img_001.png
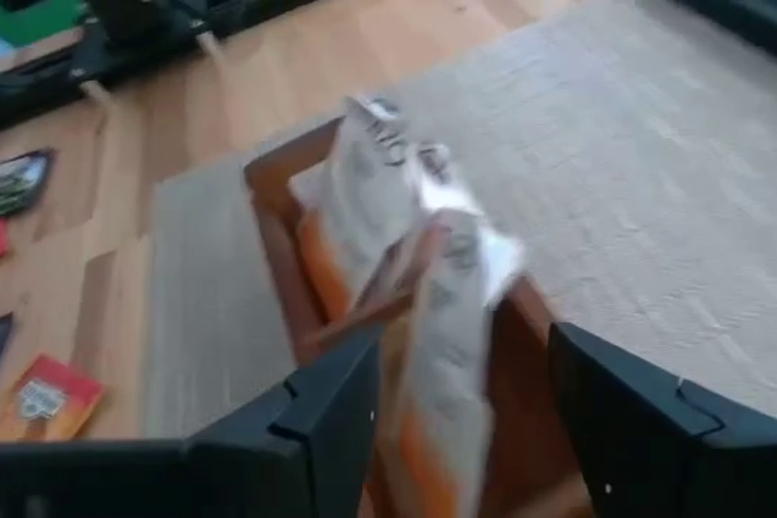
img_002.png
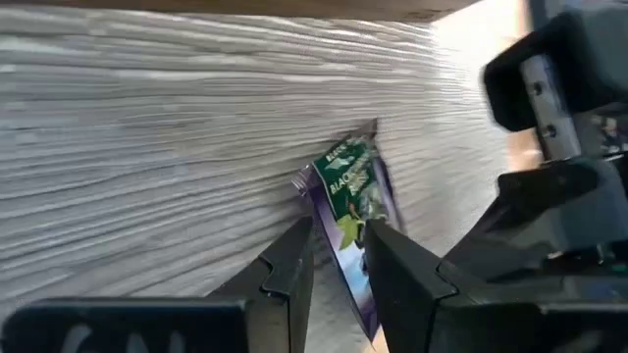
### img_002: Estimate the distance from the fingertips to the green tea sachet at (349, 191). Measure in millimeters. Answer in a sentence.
From the end effector fingertips to the green tea sachet at (349, 191) it is 24 mm.

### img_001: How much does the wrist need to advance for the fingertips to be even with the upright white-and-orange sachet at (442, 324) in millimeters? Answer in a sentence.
The axial distance from the jaws to the upright white-and-orange sachet at (442, 324) is 20 mm.

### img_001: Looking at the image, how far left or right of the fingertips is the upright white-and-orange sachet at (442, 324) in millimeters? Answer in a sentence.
Relative to the jaws, the side-to-side position of the upright white-and-orange sachet at (442, 324) is 7 mm left.

